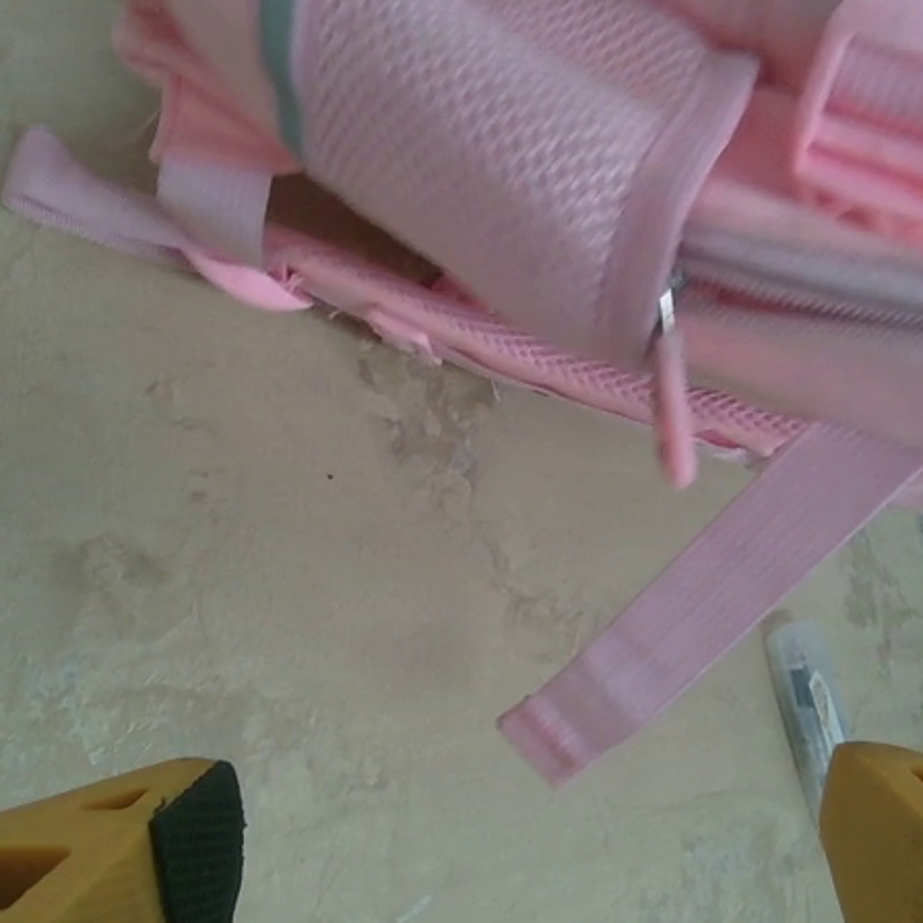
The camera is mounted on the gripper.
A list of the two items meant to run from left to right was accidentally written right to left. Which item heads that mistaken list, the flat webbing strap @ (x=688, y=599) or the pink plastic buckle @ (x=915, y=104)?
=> The pink plastic buckle.
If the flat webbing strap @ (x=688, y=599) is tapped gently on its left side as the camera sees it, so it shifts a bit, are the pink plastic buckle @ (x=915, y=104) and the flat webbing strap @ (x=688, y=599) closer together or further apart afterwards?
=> Closer together.
